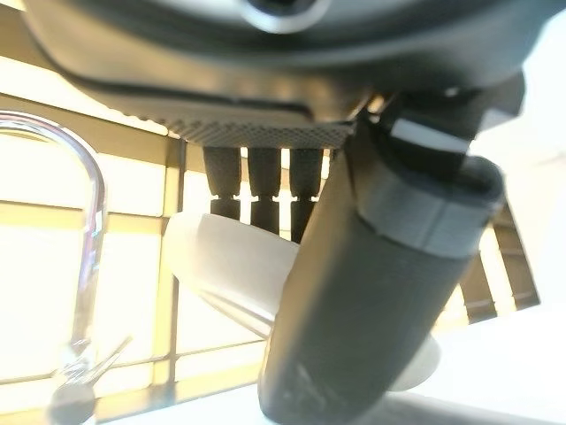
straight-line distance the point at column 319, row 35 to the point at column 365, row 268 (metres) = 0.046
the point at column 365, row 268 depth estimate (metres) = 0.061
the point at column 319, row 35 depth value (metres) = 0.043
measured depth of the point at column 341, row 28 (metres) = 0.042
depth reading for the point at column 282, row 371 (metres) = 0.075
the point at column 188, row 34 z-depth (metres) = 0.042
